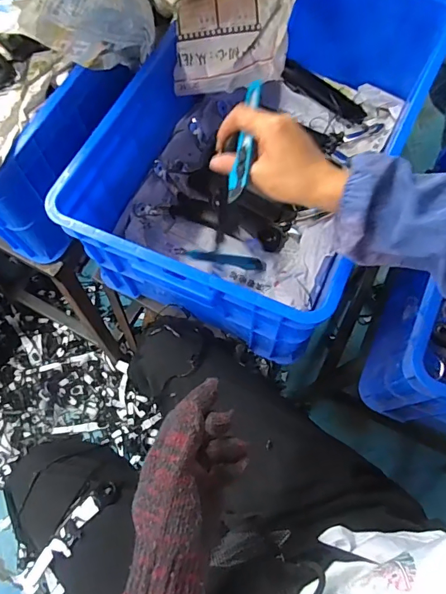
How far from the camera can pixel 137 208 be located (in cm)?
66.1

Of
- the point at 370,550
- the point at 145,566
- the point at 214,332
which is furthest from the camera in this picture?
the point at 214,332

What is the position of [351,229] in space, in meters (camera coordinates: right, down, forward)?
(0.113, -0.059, 0.383)

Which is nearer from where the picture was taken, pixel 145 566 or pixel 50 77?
pixel 145 566

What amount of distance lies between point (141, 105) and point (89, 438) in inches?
32.51

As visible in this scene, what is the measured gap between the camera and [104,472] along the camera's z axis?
23.61 inches

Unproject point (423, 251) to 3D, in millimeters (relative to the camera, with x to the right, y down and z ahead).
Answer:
(166, -38, 364)

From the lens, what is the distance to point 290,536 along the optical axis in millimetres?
430

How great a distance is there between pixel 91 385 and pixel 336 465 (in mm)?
766

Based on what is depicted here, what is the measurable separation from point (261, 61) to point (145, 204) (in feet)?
0.85

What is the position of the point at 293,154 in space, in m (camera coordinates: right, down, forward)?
(0.063, -0.127, 0.392)

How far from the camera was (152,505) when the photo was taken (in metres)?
0.32

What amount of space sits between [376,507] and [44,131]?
23.17 inches

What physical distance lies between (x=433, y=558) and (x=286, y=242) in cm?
46.4

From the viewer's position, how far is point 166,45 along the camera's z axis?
1.907 feet

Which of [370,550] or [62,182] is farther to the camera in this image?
[62,182]

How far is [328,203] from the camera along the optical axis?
1.297 feet

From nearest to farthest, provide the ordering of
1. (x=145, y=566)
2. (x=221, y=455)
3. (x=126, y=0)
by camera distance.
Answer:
1. (x=145, y=566)
2. (x=221, y=455)
3. (x=126, y=0)

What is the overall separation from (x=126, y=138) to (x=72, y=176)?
11.5 cm

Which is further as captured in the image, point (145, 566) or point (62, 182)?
point (62, 182)

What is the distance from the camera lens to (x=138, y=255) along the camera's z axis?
1.555ft

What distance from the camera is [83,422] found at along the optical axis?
3.589 ft

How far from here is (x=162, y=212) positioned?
67.8cm
